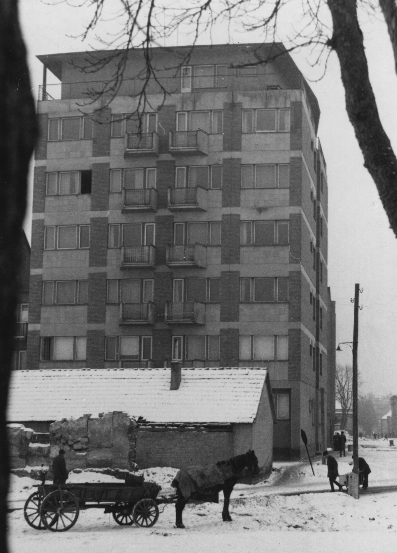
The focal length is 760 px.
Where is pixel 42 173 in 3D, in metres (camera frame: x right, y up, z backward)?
(-10.15, 6.73, -49.59)

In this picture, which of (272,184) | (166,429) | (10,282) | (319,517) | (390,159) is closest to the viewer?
(10,282)

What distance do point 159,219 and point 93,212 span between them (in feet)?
14.0

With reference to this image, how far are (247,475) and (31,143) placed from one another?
16246mm

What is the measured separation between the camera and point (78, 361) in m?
48.4

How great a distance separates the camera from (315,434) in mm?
52906

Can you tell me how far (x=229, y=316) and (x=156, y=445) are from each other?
1865 cm

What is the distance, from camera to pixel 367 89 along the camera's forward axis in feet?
25.8

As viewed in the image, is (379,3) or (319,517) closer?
(379,3)

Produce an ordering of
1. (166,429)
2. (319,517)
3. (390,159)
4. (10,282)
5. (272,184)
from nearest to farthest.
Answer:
(10,282) < (390,159) < (319,517) < (166,429) < (272,184)

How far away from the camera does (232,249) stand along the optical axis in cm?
4722

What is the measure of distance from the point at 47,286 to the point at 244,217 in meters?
13.4

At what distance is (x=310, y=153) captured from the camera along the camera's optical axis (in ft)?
168

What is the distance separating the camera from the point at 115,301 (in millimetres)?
48469

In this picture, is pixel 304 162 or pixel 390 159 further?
pixel 304 162

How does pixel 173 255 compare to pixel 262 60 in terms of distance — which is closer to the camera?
pixel 262 60

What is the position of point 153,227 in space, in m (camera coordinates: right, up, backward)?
(-2.89, 3.10, -48.59)

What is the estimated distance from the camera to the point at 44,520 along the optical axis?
53.4 feet

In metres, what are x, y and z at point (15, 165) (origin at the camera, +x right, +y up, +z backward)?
(-1.18, 0.72, -4.91)

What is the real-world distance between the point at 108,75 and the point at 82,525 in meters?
35.9

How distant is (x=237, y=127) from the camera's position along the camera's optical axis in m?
47.6

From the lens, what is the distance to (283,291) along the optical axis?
4669cm

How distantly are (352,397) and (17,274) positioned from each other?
29814 mm
